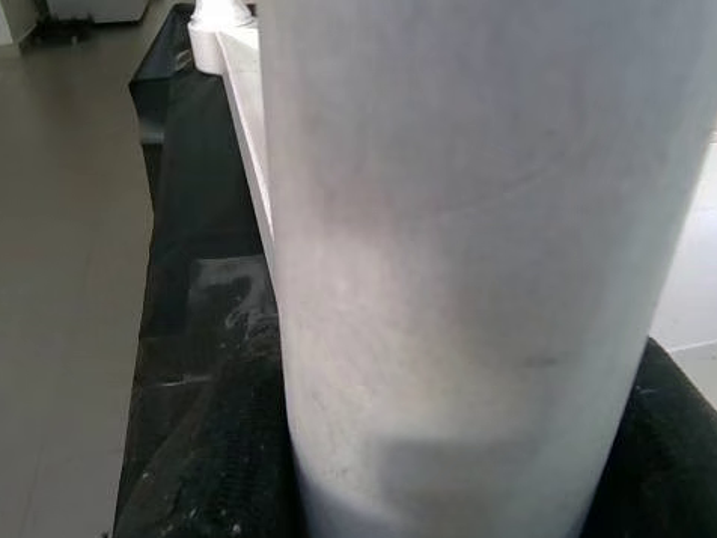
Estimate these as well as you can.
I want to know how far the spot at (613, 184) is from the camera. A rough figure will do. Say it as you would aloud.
fifty-two millimetres
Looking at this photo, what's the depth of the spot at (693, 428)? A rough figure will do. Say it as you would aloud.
sixty-three millimetres
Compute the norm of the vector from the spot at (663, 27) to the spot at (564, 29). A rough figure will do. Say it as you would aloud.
eight millimetres
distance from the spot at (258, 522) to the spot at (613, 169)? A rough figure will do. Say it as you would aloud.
forty-seven millimetres
